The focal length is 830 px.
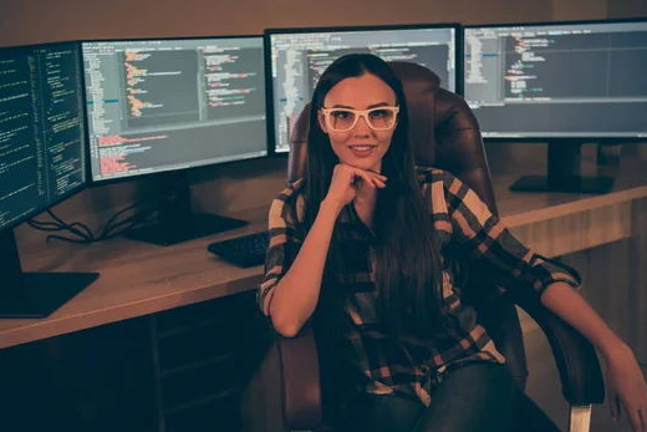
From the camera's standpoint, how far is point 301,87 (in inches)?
90.0

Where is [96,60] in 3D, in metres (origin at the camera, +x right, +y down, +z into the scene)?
(-0.52, -0.36, 1.91)

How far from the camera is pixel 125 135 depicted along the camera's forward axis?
201 cm

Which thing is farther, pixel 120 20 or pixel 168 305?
pixel 120 20

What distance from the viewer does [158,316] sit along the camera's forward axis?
2.14 meters

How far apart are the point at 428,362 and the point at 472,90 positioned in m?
1.18

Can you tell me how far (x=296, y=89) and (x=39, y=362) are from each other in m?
0.97

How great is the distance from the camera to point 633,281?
9.73 ft

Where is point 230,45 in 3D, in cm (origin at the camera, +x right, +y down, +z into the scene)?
(-24, -44, 215)

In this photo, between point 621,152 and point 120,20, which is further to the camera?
point 621,152

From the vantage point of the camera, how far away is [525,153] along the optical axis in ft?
9.92

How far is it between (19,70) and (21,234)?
664 mm

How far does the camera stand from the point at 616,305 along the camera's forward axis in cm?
304

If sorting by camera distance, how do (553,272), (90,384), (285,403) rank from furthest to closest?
(90,384)
(553,272)
(285,403)

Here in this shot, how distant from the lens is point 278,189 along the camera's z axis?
257 centimetres

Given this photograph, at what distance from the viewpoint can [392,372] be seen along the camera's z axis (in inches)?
59.9

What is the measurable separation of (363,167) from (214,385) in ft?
2.92

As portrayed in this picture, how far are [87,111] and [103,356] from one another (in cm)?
63

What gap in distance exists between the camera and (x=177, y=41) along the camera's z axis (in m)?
2.04

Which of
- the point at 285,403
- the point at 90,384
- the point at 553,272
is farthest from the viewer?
the point at 90,384

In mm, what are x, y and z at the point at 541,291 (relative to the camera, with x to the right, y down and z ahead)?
(412, 143, 1567)

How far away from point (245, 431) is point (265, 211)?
622mm

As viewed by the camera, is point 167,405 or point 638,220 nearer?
point 167,405
